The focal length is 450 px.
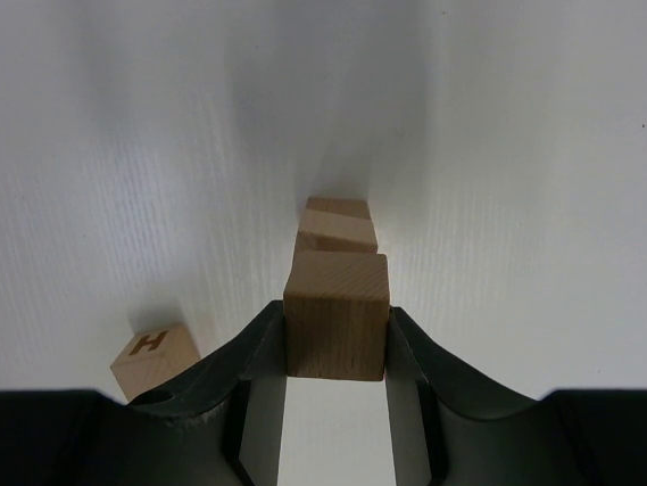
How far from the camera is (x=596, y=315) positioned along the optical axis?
23.4 cm

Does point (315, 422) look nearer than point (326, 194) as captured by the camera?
No

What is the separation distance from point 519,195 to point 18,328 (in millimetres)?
271

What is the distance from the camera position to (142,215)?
22.1 centimetres

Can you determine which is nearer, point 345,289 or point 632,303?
point 345,289

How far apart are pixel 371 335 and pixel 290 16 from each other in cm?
13.8

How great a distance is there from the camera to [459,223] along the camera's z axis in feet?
0.717

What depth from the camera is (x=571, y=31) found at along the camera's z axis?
0.613ft

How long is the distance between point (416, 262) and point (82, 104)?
17.3 cm

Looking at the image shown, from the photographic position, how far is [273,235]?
22.3 centimetres

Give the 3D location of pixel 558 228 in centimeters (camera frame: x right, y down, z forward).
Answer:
(11.8, -0.7, 21.8)

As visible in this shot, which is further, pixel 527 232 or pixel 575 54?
pixel 527 232

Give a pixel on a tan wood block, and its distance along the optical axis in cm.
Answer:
(336, 314), 12.7 cm

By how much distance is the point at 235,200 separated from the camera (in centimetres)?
21.8

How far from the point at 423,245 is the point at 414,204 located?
0.022m

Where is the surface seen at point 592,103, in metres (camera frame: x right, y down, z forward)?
(0.122, -0.063, 0.197)

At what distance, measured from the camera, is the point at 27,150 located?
0.695ft

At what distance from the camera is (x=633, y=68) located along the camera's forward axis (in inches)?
7.53
